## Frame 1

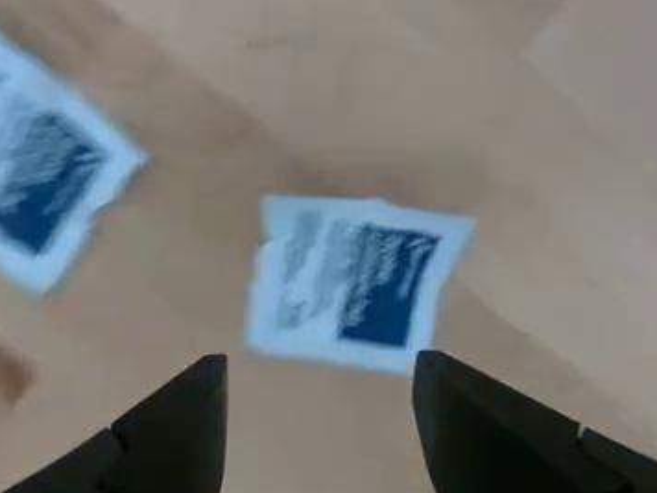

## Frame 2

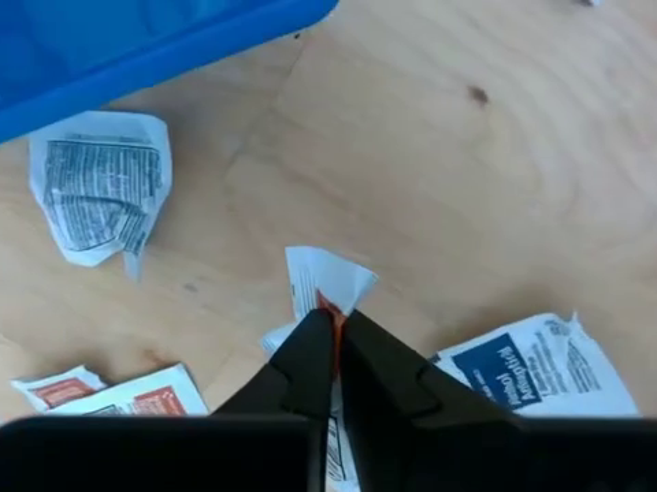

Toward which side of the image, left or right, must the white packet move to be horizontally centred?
right

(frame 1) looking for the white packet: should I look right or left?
left

